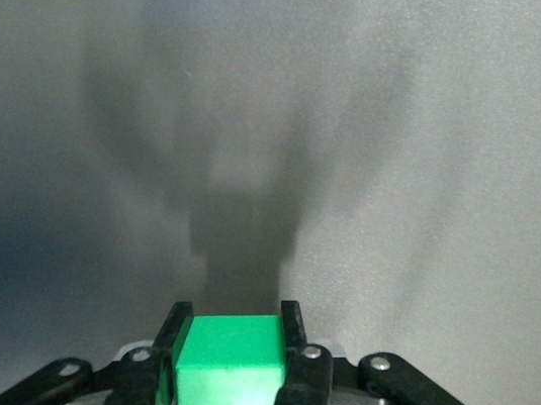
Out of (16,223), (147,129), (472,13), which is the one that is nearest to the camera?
(472,13)

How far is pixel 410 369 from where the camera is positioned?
0.111 metres

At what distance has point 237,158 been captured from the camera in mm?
177

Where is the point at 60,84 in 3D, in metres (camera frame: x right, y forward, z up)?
(-0.096, 0.175, 0.054)

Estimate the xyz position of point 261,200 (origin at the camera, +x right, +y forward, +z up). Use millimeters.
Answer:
(-4, 181, 1)

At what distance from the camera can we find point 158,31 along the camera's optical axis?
16.4 cm

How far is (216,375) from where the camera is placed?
11.6 cm

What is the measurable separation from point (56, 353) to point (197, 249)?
0.362 feet

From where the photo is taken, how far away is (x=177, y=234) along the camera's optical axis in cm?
19.1

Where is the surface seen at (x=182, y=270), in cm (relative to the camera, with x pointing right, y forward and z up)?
(-4.4, 19.6, -3.4)

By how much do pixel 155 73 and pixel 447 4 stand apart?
0.122 meters

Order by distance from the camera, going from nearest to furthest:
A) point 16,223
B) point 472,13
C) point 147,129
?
point 472,13
point 147,129
point 16,223

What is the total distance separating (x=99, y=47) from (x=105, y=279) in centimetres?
11.4

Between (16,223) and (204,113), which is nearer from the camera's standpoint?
(204,113)

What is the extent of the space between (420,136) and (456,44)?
0.125 ft

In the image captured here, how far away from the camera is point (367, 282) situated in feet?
0.615

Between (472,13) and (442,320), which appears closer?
(472,13)

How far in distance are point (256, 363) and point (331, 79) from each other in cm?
11.3

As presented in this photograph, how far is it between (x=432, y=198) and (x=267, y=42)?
9.7cm

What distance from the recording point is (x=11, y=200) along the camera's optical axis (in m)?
0.195

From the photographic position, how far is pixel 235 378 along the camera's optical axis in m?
0.116

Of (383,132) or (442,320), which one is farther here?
(442,320)

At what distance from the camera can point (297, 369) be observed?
109 millimetres
